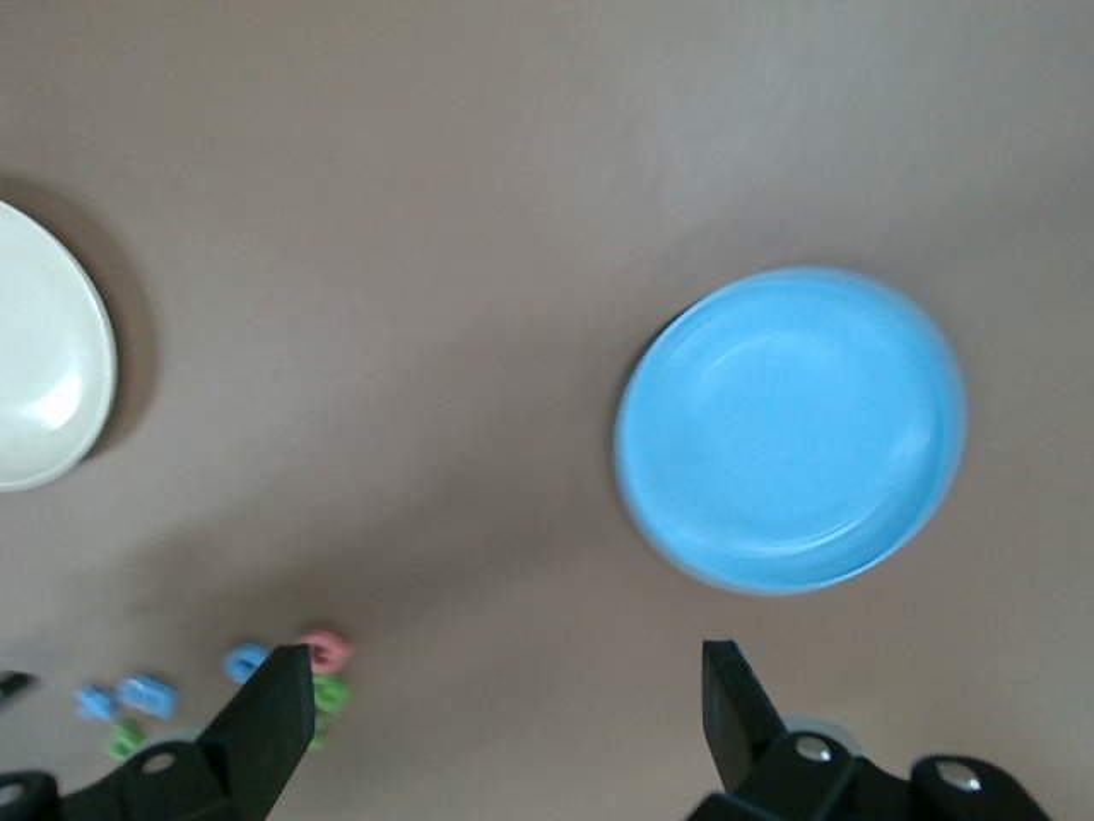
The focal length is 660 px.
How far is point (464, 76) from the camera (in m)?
0.381
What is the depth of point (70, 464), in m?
0.449
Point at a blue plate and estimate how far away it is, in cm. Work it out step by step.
Position in the image: (792, 423)
Edge pixels: (720, 290), (860, 572)
Size in the image = sqrt((860 - 720)^2 + (572 - 290)^2) = 315 px
Actual size: about 19.5 cm
Distance = focal length * actual size / size in the image = 660 * 19.5 / 315 = 40.9 cm
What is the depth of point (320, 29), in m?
0.382
